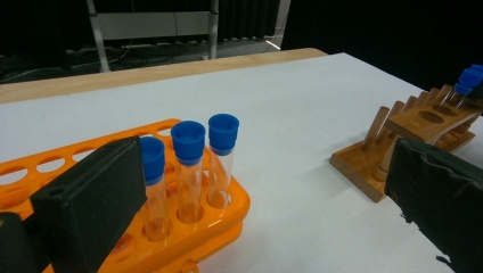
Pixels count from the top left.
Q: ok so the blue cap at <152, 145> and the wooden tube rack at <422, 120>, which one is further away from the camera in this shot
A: That's the wooden tube rack.
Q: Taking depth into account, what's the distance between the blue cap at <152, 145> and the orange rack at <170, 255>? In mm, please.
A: Approximately 75 mm.
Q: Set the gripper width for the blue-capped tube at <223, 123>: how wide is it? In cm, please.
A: That'd be about 1.3 cm.
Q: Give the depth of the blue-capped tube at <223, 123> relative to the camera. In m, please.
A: About 0.136 m.
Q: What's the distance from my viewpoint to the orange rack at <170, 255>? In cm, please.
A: It's 14.7 cm away.
